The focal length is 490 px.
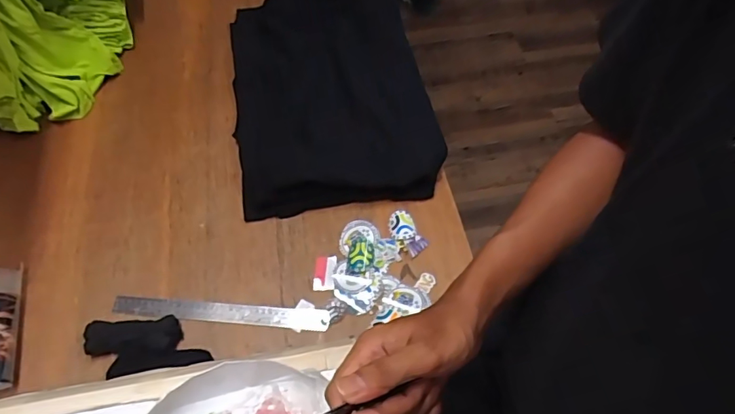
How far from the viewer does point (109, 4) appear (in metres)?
0.969

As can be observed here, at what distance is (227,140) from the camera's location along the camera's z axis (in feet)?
2.896

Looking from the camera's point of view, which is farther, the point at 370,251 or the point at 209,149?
the point at 209,149

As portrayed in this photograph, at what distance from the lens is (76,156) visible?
34.33 inches

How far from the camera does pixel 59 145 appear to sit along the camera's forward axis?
0.887 meters

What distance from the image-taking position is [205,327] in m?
0.728

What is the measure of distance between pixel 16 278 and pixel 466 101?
162.1 cm

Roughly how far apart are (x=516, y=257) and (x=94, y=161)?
773 mm

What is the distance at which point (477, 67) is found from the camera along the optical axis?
80.85 inches

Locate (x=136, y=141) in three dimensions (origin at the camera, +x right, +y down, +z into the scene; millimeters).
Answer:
(-419, -118, 887)

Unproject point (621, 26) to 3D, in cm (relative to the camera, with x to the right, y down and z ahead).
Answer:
(20.0, -14.2, 38.4)

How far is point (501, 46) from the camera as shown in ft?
7.026

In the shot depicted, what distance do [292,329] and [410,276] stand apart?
0.646 feet

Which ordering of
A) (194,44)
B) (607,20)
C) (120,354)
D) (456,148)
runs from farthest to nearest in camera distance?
(456,148) → (194,44) → (120,354) → (607,20)

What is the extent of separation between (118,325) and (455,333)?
561 millimetres

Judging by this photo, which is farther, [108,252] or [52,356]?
[108,252]

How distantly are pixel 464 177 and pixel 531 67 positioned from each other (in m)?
0.675

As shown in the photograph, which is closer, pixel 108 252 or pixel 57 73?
pixel 108 252

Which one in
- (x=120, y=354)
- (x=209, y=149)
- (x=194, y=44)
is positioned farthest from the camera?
(x=194, y=44)

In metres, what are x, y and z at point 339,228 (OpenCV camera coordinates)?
(-0.046, 0.035, 0.811)

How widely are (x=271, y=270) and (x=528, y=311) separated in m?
0.437

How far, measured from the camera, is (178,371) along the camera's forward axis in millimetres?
545

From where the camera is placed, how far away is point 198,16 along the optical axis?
3.407 ft
